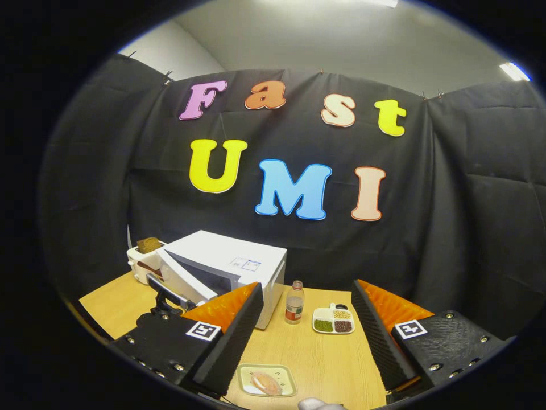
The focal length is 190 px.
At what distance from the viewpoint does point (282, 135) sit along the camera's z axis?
86.0cm

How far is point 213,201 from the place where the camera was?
0.925 m

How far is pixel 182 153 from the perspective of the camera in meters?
0.907

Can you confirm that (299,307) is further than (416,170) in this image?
No

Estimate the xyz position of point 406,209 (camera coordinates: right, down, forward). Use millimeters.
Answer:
(678, 22, 755)

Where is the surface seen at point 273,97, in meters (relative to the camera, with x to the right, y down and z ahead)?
(-0.030, -0.674, 0.850)

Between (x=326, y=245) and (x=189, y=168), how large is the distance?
0.856 m

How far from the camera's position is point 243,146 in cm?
88.8

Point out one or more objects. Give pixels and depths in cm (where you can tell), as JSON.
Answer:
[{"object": "microwave", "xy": [238, 258], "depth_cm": 58.4}, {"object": "small clear tray", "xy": [267, 380]}, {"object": "bottle", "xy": [294, 303], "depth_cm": 48.4}]

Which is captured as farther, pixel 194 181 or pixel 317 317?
pixel 194 181

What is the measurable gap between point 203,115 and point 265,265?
37.71 inches

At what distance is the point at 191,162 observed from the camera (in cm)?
91.3

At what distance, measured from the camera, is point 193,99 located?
0.882 m

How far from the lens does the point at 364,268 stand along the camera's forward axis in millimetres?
807

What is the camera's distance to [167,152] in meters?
0.894

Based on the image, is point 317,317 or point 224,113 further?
point 224,113

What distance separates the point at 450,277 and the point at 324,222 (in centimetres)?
78.0

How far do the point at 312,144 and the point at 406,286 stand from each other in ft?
3.406
